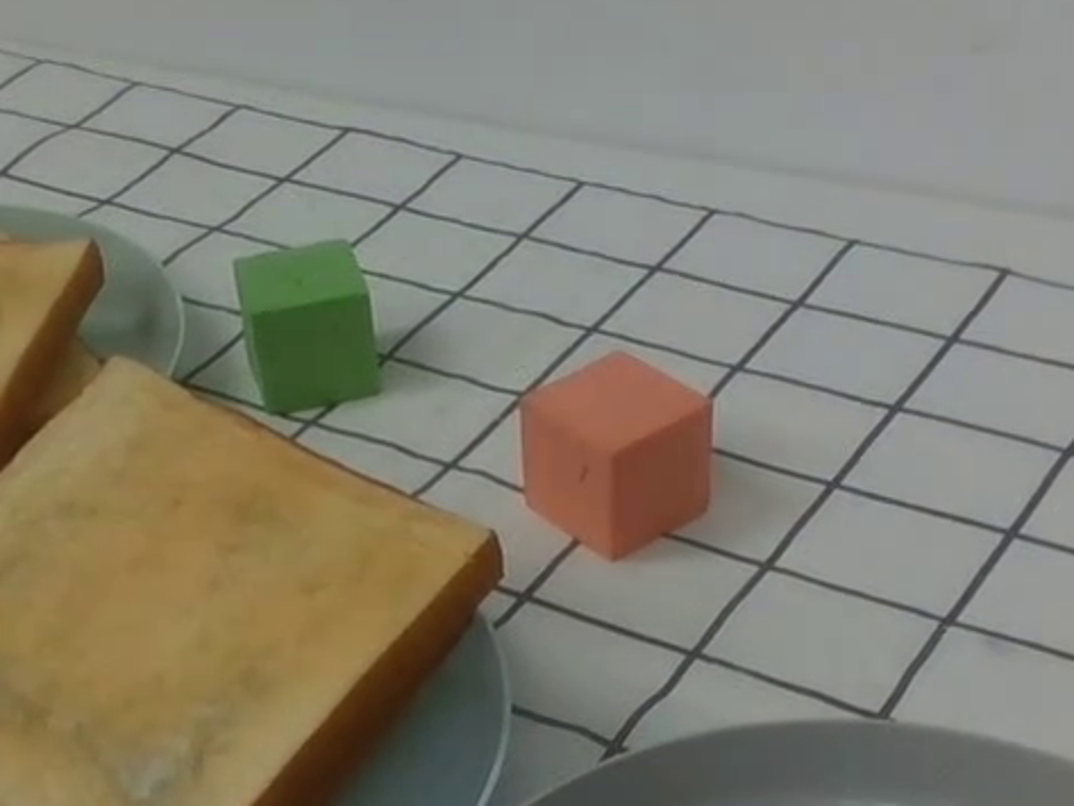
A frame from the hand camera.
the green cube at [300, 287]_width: 3.6cm
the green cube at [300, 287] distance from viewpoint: 59.0cm
